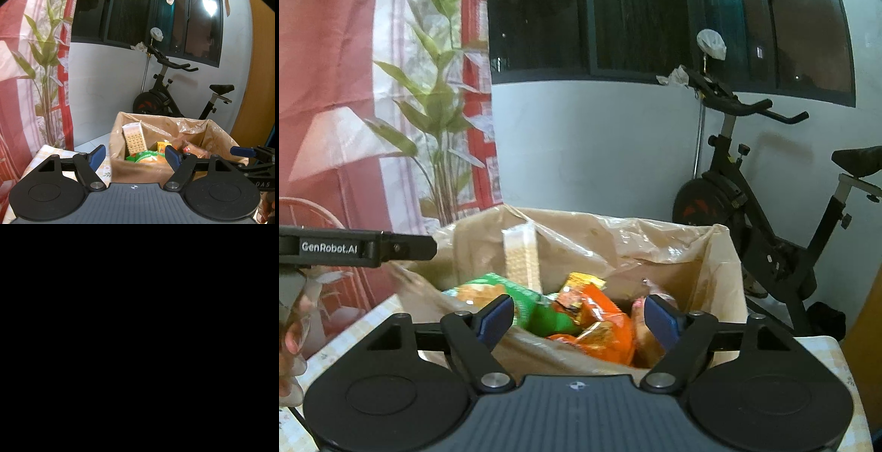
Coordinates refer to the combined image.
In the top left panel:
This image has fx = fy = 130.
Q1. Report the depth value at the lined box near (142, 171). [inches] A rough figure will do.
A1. 6

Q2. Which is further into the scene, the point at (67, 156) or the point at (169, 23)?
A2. point at (169, 23)

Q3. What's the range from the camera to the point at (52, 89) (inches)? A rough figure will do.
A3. 20

